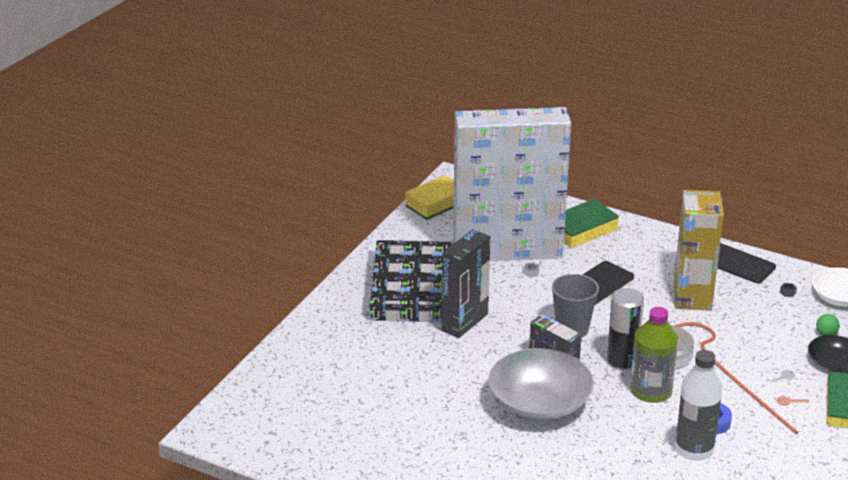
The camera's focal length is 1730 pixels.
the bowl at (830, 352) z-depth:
2.90 meters
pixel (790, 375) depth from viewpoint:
2.84 meters
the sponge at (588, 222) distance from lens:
3.18 meters
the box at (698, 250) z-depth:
2.93 meters
